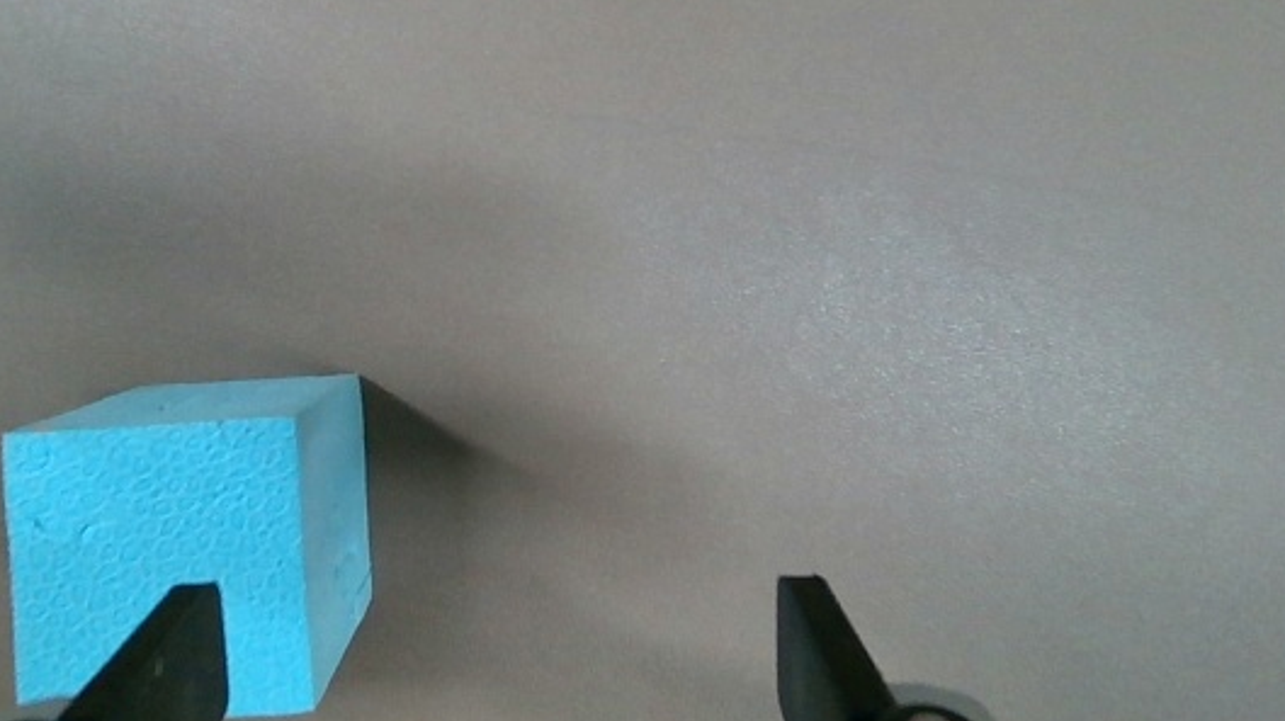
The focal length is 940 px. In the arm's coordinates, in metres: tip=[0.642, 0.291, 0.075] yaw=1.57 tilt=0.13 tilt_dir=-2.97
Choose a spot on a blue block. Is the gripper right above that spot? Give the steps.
Blue block: at (151, 489)
Spot straight below the gripper: (527, 485)
Offset right in the image ≈ -0.070 m
Offset up in the image ≈ 0.014 m
Image right, in the arm's axes = (cos(yaw), sin(yaw)) = (cos(1.57), sin(1.57)) = (0.001, 1.000)
Image up, in the arm's axes = (-sin(yaw), cos(yaw)) = (-1.000, 0.001)
Move = offset right × image right + offset up × image up = -0.070 × (0.001, 1.000) + 0.014 × (-1.000, 0.001) = (-0.014, -0.070) m
Goal = tip + move = (0.642, 0.291) + (-0.014, -0.070) = (0.628, 0.221) m
Distance to move = √((-0.014)² + (-0.070)²) = 0.071 m
Lined up (within 0.02 m)? 0.071 ≥ 0.02, so no
